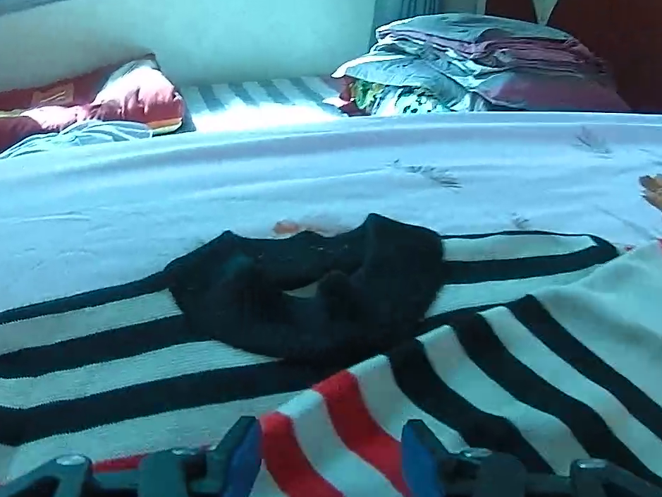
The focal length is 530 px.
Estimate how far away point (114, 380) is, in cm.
22.2
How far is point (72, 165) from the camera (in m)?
0.406
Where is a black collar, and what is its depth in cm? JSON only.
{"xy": [378, 274], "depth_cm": 28.7}
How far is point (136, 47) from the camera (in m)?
1.535
